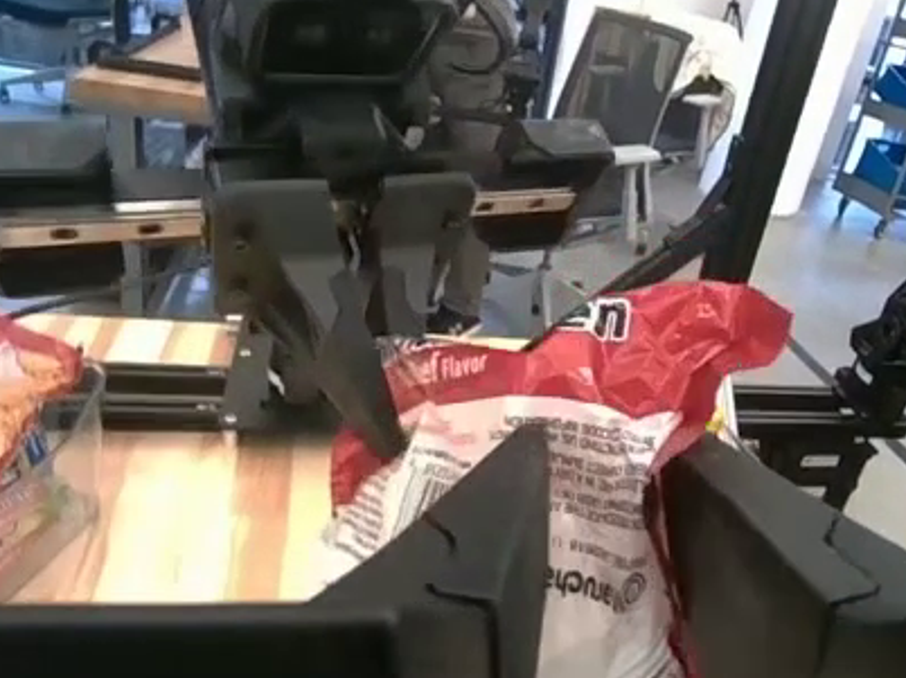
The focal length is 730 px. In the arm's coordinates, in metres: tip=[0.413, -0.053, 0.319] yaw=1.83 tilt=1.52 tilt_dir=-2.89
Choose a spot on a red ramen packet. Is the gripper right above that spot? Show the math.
Red ramen packet: at (616, 381)
Going straight down, the gripper lands at: (615, 456)
Gap right in the picture: about -0.002 m
Gap up in the picture: about 0.001 m
Picture right, in the arm's axes = (cos(yaw), sin(yaw)) = (cos(1.83), sin(1.83)) = (-0.256, 0.967)
Picture up, in the arm's axes = (-sin(yaw), cos(yaw)) = (-0.967, -0.256)
Move = gap right * picture right + gap up * picture up = -0.002 * (-0.256, 0.967) + 0.001 * (-0.967, -0.256) = (0.000, -0.002) m
New position = tip + move = (0.413, -0.053) + (0.000, -0.002) = (0.413, -0.055) m
Length of the move = sqrt(0.000^2 + (-0.002)^2) = 0.002 m
Lined up (within 0.02 m)? 0.002 < 0.02, so yes
